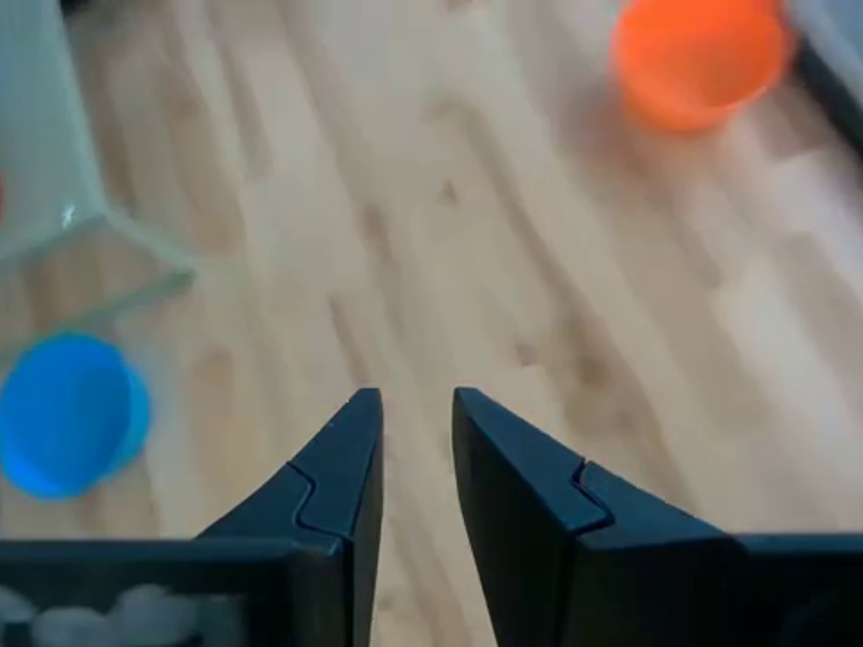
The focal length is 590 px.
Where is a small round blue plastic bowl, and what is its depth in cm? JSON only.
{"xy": [72, 407], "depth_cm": 47.8}
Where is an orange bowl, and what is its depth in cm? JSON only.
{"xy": [698, 54], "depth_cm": 46.6}
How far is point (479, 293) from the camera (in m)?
0.45
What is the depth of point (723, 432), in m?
0.40
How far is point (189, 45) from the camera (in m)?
0.57
